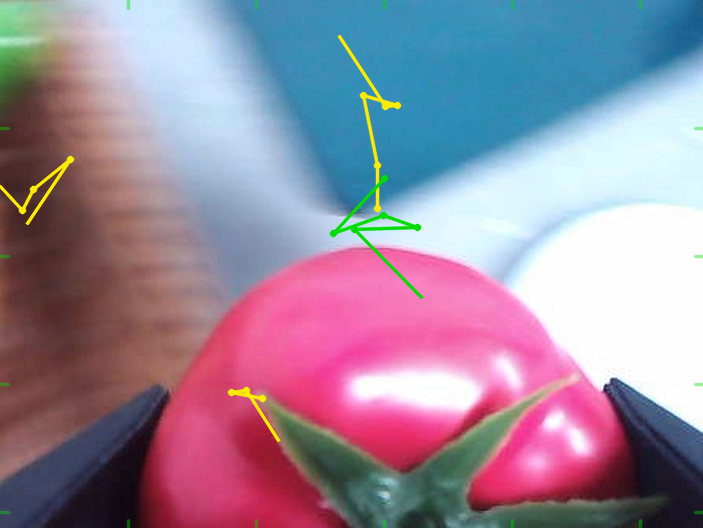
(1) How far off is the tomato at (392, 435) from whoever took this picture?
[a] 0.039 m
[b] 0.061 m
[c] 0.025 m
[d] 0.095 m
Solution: d
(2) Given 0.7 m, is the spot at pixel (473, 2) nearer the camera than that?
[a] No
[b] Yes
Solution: b
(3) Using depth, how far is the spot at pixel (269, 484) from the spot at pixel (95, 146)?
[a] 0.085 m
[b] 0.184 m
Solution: b
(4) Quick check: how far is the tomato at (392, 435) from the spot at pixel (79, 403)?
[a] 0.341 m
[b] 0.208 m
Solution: b
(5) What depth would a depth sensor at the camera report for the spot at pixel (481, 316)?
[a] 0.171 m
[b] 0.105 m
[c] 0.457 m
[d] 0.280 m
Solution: b
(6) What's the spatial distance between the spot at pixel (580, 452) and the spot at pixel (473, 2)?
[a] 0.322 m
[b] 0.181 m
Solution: a
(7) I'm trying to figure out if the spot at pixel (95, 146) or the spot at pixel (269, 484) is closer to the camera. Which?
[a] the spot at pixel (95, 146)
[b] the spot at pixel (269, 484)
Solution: b
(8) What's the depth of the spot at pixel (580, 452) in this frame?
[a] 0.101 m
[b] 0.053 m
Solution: a
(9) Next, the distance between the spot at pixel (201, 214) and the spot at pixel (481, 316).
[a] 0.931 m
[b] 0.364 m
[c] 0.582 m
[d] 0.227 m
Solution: d
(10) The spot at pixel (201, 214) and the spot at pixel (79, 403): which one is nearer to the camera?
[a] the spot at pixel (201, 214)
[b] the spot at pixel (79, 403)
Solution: b
